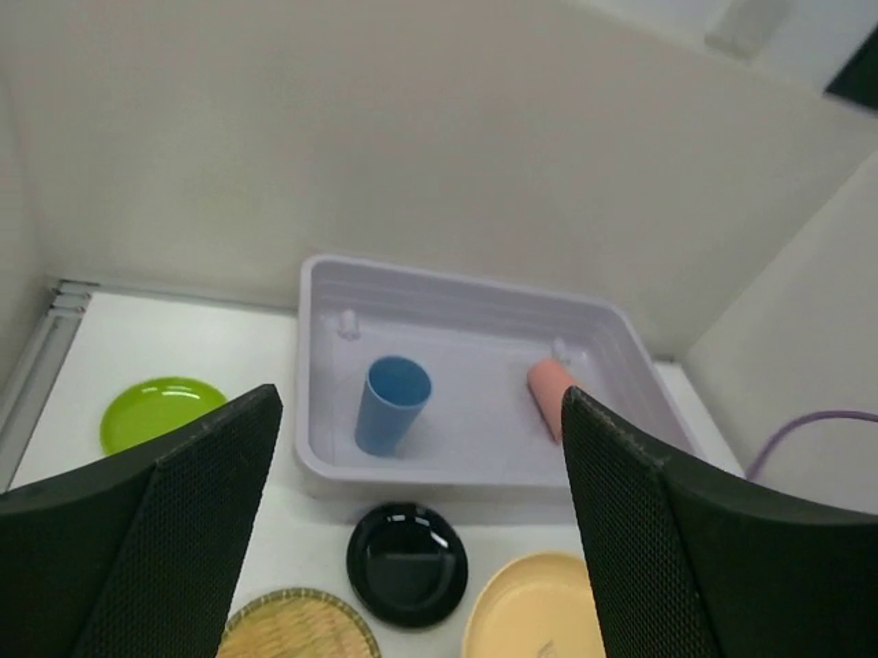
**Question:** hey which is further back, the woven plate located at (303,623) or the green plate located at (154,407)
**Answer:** The green plate.

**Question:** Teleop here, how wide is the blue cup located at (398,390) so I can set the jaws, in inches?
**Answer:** 3 inches.

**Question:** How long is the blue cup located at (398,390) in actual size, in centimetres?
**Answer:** 14 centimetres.

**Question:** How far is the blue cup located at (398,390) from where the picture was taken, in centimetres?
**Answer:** 73 centimetres.

